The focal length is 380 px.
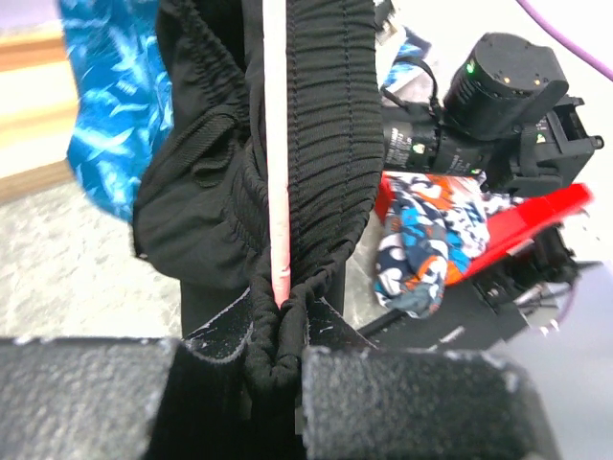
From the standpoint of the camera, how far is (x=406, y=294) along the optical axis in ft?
1.653

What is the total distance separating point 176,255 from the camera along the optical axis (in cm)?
19.5

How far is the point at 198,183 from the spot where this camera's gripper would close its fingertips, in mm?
85

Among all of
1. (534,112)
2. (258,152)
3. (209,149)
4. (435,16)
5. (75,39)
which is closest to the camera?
(258,152)

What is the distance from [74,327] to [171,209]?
1.177ft

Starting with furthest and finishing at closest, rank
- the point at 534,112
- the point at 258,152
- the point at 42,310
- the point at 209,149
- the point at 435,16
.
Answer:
the point at 435,16 → the point at 42,310 → the point at 534,112 → the point at 209,149 → the point at 258,152

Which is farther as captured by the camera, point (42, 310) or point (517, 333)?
point (517, 333)

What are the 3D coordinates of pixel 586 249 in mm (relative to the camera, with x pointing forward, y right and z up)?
(528, 401, -24)

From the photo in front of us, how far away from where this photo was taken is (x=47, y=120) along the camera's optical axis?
1.854 feet

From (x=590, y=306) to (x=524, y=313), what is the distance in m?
0.169

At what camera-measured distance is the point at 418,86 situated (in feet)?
2.780

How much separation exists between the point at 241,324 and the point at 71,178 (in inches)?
21.87

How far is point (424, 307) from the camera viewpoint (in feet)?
1.665

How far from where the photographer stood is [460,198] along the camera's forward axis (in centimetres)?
65.7

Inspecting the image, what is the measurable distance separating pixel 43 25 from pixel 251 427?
84.5 centimetres

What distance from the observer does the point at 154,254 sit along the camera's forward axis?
0.203 meters

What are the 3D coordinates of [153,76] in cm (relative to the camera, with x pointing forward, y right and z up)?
(49.3, -20.1, 20.7)

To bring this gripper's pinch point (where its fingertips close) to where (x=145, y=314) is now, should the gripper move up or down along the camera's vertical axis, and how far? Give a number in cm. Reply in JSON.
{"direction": "down", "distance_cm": 9.1}

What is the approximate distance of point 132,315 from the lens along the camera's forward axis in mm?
485

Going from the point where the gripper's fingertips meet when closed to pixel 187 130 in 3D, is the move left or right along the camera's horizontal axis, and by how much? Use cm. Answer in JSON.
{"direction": "left", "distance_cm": 5.9}

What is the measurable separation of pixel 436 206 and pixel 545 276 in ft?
0.707

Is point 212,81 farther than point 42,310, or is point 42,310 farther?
point 42,310

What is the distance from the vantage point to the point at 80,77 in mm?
526

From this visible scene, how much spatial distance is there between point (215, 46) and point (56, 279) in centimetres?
42.0

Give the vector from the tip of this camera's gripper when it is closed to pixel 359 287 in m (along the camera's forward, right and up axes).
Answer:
(0.443, 0.092, -0.070)

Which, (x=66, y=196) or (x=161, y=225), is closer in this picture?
(x=161, y=225)

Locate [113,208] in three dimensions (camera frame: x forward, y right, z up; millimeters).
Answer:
(523, -269, 34)
